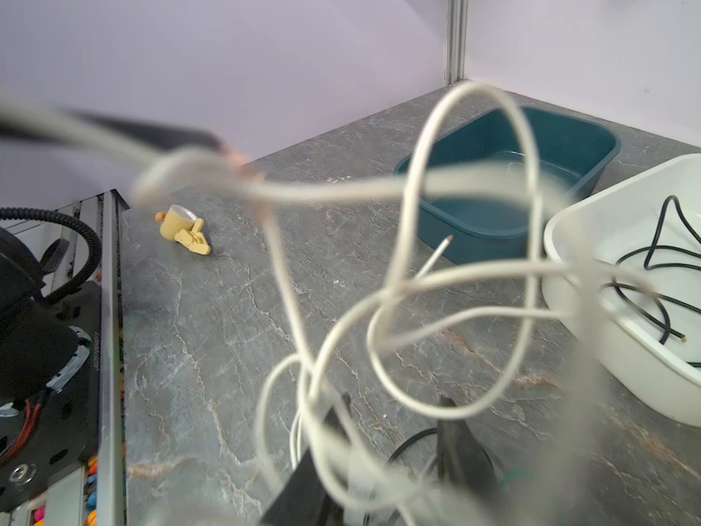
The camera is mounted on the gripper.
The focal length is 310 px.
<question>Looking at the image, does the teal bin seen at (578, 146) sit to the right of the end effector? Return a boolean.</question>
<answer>True</answer>
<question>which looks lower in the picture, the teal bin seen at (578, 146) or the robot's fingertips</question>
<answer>The robot's fingertips.</answer>
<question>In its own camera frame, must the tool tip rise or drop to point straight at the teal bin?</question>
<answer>Up.</answer>
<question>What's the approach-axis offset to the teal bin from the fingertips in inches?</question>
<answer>Around 13.0 inches.</answer>
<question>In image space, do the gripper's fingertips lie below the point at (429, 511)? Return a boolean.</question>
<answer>False.</answer>
